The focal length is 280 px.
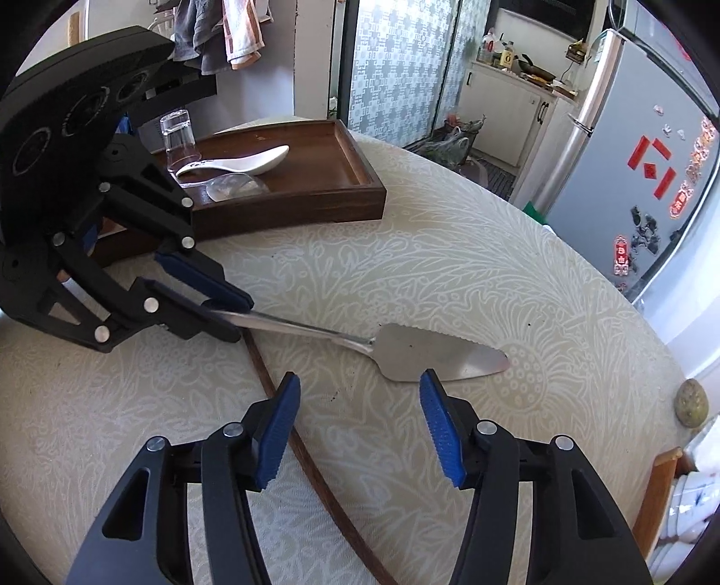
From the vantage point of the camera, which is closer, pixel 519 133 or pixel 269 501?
pixel 269 501

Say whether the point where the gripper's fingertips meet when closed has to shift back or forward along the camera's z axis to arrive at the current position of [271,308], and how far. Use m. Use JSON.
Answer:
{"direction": "forward", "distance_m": 0.028}

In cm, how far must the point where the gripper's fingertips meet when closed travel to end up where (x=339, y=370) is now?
1.6

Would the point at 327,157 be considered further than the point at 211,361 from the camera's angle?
Yes

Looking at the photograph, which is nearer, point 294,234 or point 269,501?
point 269,501

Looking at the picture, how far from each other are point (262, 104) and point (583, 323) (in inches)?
33.75

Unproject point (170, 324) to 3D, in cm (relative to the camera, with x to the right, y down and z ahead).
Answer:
(-8.8, 1.0, 10.7)

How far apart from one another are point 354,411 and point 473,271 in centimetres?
13.2

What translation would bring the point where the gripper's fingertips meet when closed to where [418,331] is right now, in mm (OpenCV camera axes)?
(33, -20, 26)

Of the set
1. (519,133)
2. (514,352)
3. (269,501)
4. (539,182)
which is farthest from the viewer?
(519,133)

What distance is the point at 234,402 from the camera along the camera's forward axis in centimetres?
12.3

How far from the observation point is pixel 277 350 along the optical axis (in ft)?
0.467

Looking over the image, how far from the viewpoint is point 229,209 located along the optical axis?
173 mm

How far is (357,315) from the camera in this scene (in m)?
0.160

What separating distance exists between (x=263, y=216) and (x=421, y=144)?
158.8cm

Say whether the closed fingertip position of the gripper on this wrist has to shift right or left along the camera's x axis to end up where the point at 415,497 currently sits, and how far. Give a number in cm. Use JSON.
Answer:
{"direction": "right", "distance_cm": 2.5}

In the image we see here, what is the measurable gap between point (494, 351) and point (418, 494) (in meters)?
0.094

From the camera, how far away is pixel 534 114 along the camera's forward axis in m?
1.206

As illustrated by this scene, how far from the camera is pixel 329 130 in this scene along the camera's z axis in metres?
0.287

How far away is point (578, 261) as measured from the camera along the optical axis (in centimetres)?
22.2

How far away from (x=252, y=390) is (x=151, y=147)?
47.98 inches

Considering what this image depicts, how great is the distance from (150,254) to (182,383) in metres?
0.120

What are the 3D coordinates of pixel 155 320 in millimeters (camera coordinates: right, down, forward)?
(-92, 7, 100)

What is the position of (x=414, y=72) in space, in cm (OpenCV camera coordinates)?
(25.0, -105.6, 91.5)

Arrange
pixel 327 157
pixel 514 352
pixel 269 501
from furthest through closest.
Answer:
1. pixel 327 157
2. pixel 514 352
3. pixel 269 501

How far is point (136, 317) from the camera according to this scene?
9.0 cm

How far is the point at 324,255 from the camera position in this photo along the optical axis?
0.608ft
